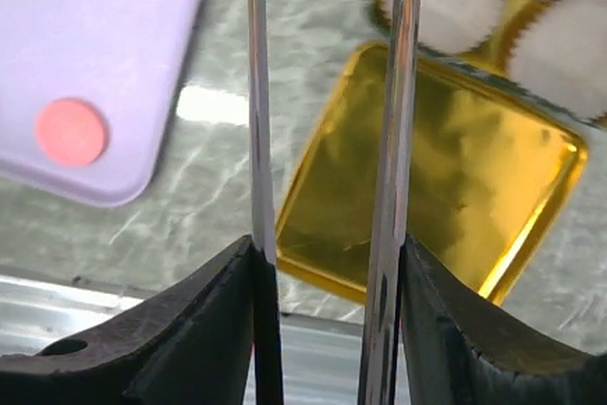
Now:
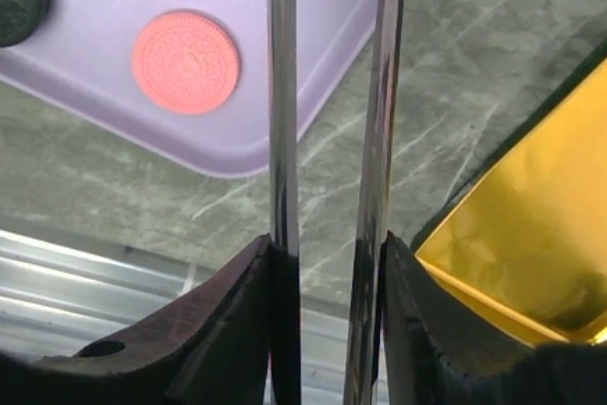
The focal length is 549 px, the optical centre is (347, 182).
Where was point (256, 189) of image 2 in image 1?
[145, 216]
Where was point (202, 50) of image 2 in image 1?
[77, 121]
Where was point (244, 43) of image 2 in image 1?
[106, 111]
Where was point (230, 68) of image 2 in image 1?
[98, 130]
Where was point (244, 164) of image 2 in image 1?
[126, 196]
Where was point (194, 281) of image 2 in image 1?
[123, 298]
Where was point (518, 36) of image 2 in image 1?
[286, 70]
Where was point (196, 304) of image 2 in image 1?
on the gripper
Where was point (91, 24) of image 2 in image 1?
[11, 118]
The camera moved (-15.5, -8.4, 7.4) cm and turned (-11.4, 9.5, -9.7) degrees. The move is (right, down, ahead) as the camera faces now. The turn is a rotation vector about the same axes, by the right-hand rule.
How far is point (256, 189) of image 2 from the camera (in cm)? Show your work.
Match in image 1: (145, 216)
Lens distortion: small
Corrected for the turn = (145, 216) rotated by (11.4, -9.5, 9.7) degrees = (37, 58)
Shift in x = 37 - 256 = -219 px
Pixels from centre = 37 - 347 = -310 px
Depth = (focal length · move right - pixels from centre · move ahead) / shift = (549 · (-15.5) - (-310) · 7.4) / (-219) = (-8509.5 - (-2294)) / (-219) = -6215.5 / (-219) = 28.4 cm
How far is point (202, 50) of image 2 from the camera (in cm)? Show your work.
Match in image 1: (77, 121)
Lens distortion: small
Corrected for the turn = (77, 121) rotated by (11.4, -9.5, 9.7) degrees = (-40, -68)
Shift in x = -40 - 202 = -242 px
Pixels from centre = -40 - 347 = -387 px
Depth = (focal length · move right - pixels from centre · move ahead) / shift = (549 · (-15.5) - (-387) · 7.4) / (-242) = (-8509.5 - (-2863.8)) / (-242) = -5645.7 / (-242) = 23.3 cm
